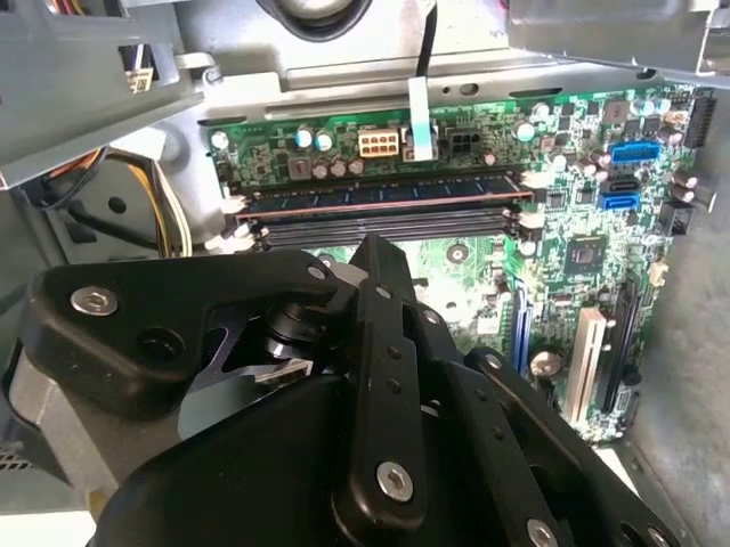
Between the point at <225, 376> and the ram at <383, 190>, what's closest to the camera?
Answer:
The point at <225, 376>.
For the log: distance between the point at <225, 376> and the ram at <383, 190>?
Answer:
14.1 cm.
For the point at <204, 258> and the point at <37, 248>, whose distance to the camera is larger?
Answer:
The point at <37, 248>.
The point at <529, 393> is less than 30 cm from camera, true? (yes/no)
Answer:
Yes.
